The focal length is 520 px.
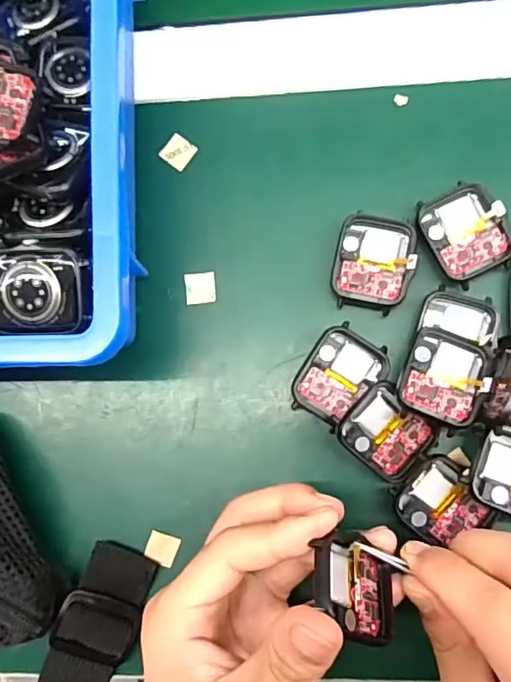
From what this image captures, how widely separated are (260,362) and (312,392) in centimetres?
3.2

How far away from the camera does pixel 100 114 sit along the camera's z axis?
22.9 cm

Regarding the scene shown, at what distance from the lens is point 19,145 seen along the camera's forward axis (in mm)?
229

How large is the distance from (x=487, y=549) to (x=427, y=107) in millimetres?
218

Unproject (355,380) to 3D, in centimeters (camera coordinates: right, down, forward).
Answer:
(4.9, 2.1, 25.3)

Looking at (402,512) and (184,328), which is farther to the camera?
(184,328)

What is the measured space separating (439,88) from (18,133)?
20.5cm

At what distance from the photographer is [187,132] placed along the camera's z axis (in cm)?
29.2

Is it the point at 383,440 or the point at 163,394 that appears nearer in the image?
the point at 383,440

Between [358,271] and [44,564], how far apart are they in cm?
20.6

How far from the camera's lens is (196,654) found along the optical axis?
0.616 ft

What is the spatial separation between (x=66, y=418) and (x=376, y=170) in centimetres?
20.7

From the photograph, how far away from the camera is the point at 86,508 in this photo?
0.264 meters

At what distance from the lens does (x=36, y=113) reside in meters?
0.233

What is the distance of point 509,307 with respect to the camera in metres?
0.250

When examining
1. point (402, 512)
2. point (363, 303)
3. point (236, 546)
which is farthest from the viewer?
point (363, 303)

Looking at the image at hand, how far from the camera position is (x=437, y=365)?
0.240 m

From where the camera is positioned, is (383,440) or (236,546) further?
(383,440)

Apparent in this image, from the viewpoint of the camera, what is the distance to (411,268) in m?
0.253

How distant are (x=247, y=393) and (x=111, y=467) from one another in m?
0.080

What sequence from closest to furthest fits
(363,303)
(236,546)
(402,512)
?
(236,546) < (402,512) < (363,303)

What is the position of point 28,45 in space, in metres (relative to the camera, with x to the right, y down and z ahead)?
(-0.111, -0.143, 0.274)

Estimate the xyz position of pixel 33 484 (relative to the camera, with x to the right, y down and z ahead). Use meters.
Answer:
(-0.116, 0.076, 0.271)
